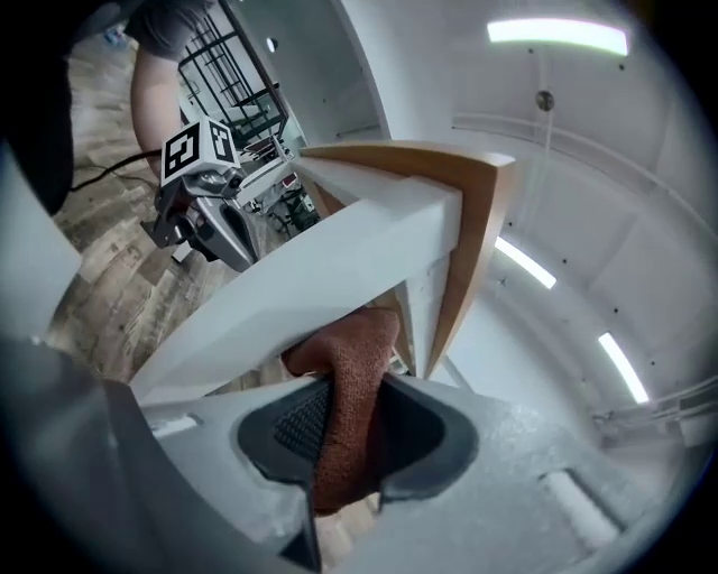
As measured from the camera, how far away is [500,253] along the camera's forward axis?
8.348 ft

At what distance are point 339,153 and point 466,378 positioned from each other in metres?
3.335

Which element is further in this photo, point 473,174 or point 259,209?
point 259,209

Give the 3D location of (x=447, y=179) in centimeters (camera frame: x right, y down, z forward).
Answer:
(5.7, -7.3, 9.4)

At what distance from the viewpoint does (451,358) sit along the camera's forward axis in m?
2.695

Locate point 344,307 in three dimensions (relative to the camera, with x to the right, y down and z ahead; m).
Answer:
(-0.012, 0.014, 0.121)

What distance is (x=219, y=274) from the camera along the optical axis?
825 mm

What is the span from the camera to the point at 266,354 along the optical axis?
0.367 ft

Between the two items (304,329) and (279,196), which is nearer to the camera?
(304,329)

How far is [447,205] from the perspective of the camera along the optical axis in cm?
9.3

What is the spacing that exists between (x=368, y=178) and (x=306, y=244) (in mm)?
101

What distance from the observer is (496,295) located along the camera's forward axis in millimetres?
2877

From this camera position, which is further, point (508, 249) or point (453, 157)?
point (508, 249)

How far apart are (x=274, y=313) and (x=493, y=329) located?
144.60 inches

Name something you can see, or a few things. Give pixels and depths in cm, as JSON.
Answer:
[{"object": "leg", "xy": [302, 280], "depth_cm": 8.9}, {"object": "cloth", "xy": [349, 380], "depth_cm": 9.1}]

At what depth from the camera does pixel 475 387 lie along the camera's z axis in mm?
2279

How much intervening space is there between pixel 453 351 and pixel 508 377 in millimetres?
1090

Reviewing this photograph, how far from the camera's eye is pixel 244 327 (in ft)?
0.294
